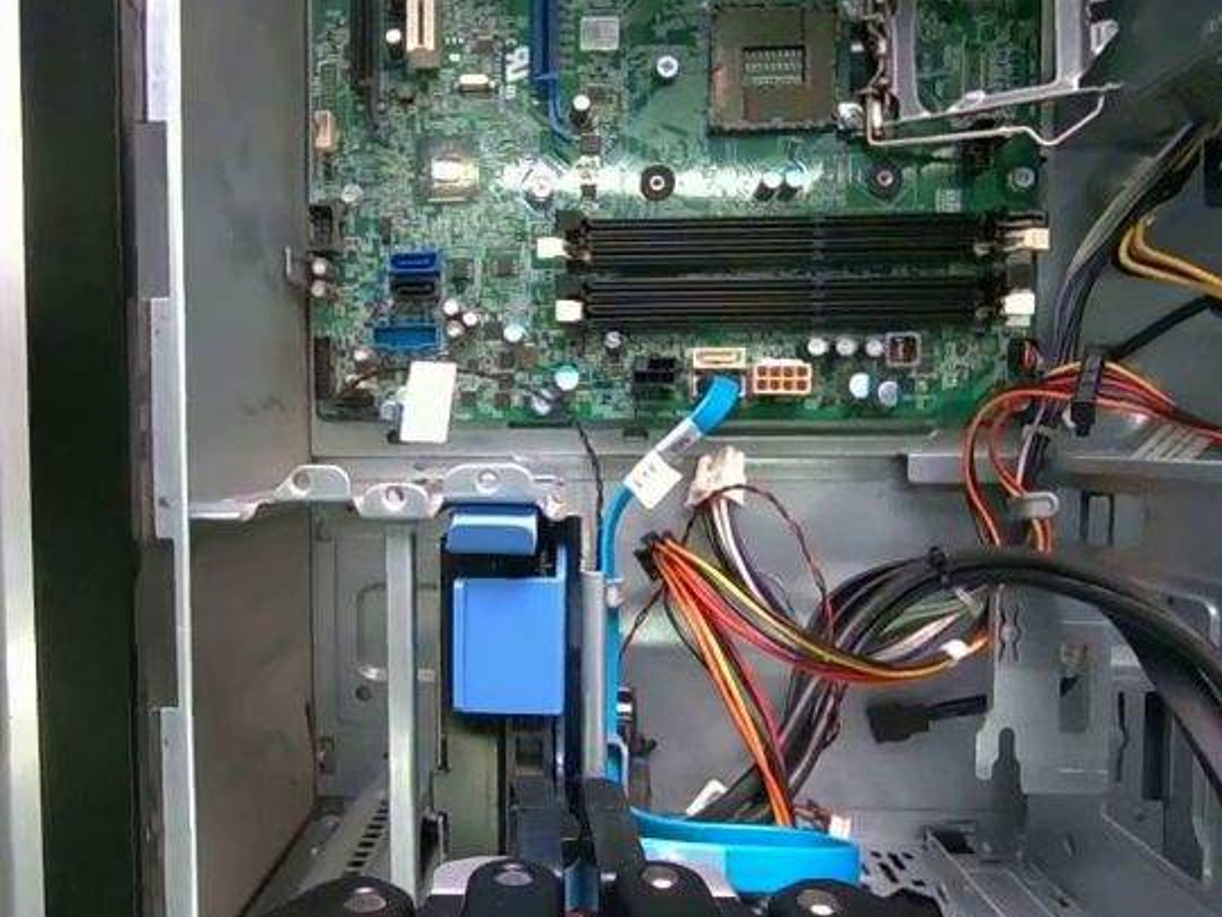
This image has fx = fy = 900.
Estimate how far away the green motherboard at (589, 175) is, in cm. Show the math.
Physical size ≈ 24.0 cm
Opposite edges: (312, 175), (1037, 175)
Apparent size = 1037 − 312 = 725 px
Depth = focal length × physical size / apparent size = 900 × 24.0 / 725 = 29.8 cm
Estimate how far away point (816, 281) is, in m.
0.29
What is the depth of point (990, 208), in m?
0.28
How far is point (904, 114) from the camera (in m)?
0.28
